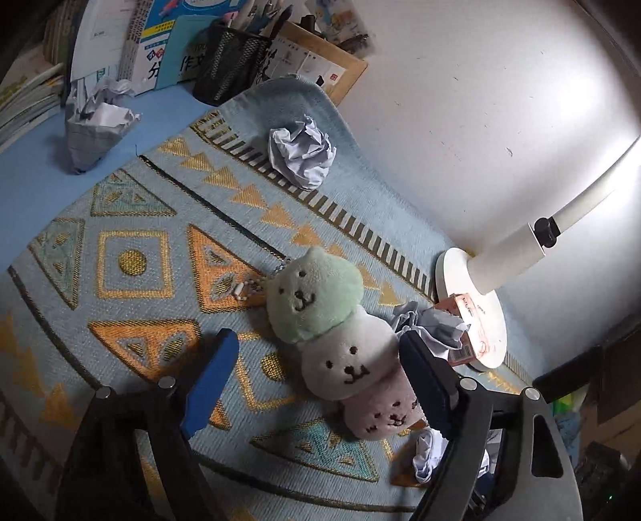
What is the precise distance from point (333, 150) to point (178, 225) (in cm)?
12.8

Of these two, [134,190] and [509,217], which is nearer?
[134,190]

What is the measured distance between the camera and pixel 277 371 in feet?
0.394

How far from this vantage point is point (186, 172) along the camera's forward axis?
0.498 feet

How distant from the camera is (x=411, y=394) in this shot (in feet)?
0.326

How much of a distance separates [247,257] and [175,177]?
0.082 meters

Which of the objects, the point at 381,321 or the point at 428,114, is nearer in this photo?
the point at 381,321

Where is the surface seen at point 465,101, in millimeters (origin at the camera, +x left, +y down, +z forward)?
(-159, -178, 185)

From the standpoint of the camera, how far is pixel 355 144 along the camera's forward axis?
0.240 meters

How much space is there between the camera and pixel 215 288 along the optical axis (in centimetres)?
12.5

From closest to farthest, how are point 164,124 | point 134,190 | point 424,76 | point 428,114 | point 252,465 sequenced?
point 252,465 < point 134,190 < point 164,124 < point 424,76 < point 428,114

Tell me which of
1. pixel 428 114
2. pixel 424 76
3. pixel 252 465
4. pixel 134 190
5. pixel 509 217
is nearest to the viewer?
pixel 252 465

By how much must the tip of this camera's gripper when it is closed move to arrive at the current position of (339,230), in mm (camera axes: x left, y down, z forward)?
(-18, -65, 69)

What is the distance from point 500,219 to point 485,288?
0.317 ft

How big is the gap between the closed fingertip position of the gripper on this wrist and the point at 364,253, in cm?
9.3

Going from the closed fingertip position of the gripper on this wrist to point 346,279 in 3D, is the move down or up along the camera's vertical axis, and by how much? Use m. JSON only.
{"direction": "up", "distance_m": 0.029}

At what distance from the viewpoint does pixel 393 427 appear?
10.1 centimetres

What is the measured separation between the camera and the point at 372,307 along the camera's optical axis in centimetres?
17.5

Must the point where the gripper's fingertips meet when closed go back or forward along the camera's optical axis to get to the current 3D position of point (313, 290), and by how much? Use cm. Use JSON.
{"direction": "back", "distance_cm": 2.1}

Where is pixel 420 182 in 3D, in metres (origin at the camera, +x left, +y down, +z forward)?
(-0.125, -0.103, 0.269)

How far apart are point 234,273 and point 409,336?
0.099 meters

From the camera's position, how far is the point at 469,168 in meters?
0.233

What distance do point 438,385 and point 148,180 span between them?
197mm

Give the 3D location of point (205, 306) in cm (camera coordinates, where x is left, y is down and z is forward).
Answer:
(5.8, 2.1, 11.8)

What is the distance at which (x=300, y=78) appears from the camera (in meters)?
0.156

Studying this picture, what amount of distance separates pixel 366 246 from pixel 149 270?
6.48 inches
